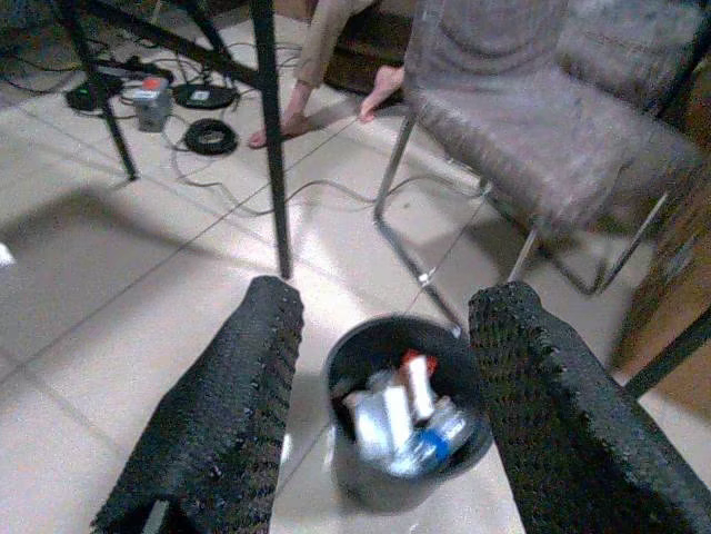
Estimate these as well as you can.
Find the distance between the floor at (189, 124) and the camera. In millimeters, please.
1441 mm
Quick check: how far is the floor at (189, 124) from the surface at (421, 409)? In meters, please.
1.192 m
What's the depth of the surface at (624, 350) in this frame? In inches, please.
36.7 in
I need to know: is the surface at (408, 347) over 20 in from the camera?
yes
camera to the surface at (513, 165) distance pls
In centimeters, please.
71.0 cm
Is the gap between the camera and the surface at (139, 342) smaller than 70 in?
yes
